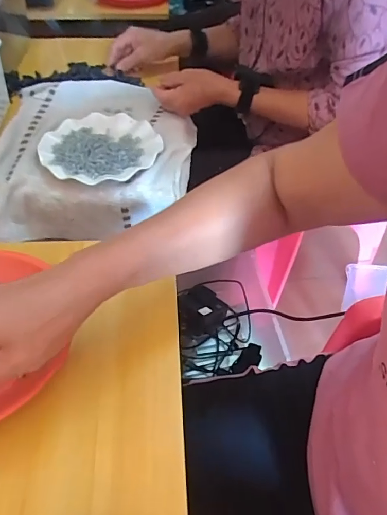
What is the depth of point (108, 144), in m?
0.641
